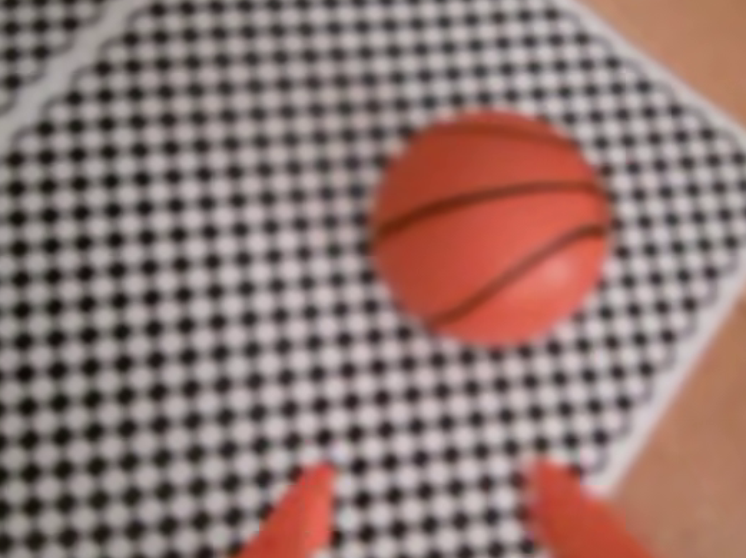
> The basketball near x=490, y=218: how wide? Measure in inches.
Approx. 2.1 in.
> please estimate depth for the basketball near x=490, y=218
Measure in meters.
Approx. 0.105 m.
